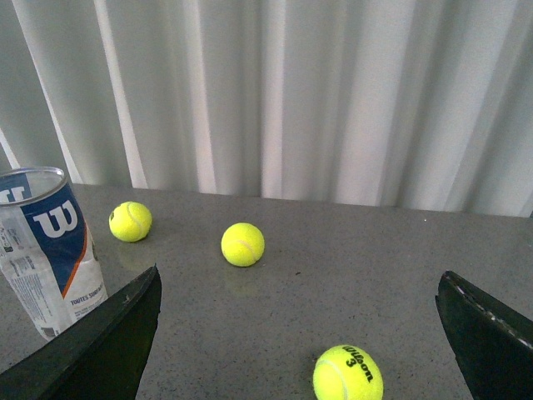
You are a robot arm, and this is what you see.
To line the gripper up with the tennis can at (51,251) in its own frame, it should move 0.199 metres to the left and 0.112 metres down.
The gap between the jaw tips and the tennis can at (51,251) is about 0.276 metres.
